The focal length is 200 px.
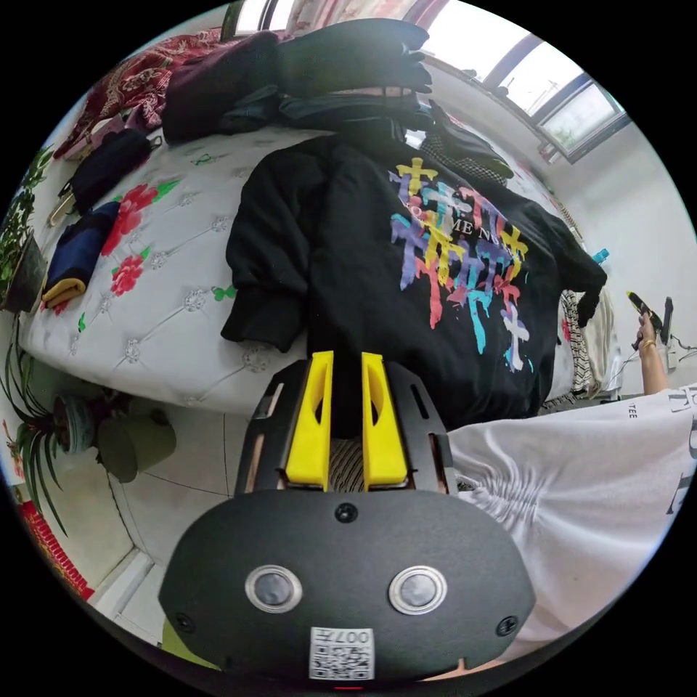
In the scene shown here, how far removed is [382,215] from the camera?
32.5cm

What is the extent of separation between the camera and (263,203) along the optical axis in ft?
0.891

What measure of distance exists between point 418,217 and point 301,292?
30.6cm

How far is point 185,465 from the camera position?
90.1cm

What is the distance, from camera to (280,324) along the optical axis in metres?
0.243

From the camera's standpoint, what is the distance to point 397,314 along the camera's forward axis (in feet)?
0.946

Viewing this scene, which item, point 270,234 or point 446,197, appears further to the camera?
point 446,197

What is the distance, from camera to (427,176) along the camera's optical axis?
376mm

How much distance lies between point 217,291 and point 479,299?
0.472 meters

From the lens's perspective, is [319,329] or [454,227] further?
[454,227]

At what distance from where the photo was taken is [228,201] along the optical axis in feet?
0.971

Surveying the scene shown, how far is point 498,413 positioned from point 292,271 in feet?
1.504

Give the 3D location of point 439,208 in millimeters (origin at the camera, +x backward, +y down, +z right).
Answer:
(-367, -330, 200)

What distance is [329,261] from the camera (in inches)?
10.85

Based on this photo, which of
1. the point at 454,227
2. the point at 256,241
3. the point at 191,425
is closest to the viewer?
the point at 256,241

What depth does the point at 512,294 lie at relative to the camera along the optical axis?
1.243 feet

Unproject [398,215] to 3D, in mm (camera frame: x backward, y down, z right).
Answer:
(-335, -266, 92)

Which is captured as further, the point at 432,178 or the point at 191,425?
the point at 191,425

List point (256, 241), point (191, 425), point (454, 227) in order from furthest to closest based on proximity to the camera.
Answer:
point (191, 425), point (454, 227), point (256, 241)

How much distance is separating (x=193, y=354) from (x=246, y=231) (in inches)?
7.98

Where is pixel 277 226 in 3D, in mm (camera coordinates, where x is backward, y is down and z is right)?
(-266, -196, -113)

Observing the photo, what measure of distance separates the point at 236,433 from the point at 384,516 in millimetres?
1252

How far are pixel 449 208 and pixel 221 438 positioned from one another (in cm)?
143.7
